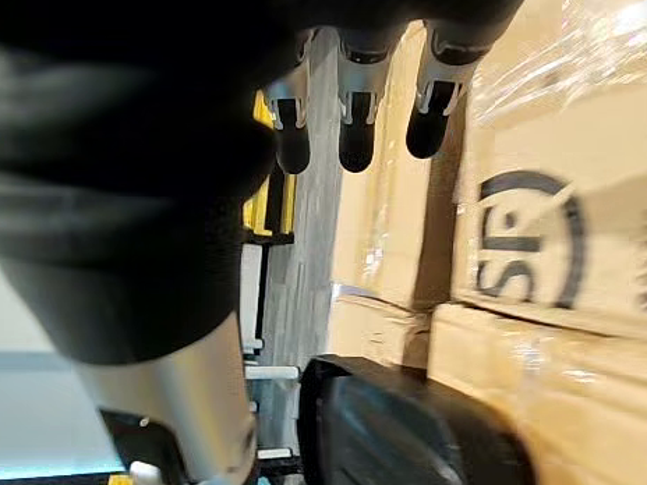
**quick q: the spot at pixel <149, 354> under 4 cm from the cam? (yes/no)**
no

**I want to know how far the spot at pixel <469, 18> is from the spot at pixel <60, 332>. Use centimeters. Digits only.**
8.4

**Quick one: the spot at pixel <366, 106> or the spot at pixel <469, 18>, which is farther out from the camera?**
spot at pixel <366, 106>

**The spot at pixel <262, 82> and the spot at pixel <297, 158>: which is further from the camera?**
spot at pixel <297, 158>

